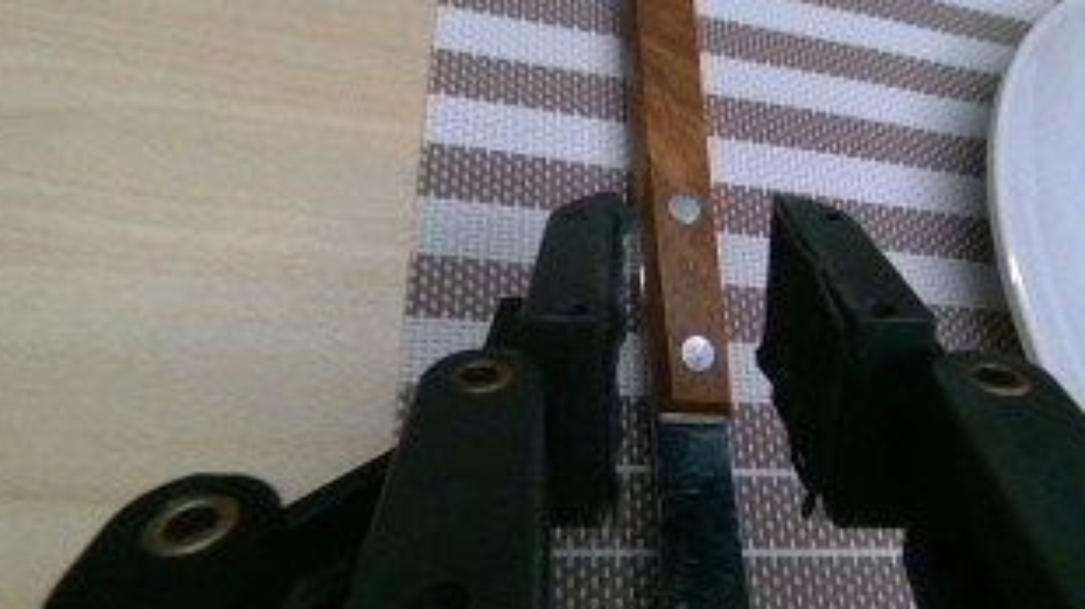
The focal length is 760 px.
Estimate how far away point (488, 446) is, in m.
0.060
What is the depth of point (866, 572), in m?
0.126
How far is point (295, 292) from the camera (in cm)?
12.2
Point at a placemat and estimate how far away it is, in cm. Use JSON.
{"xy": [873, 1], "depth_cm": 19.7}
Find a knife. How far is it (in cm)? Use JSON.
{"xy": [701, 579], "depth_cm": 9.5}
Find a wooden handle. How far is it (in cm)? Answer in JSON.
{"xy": [680, 320], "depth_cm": 11.5}
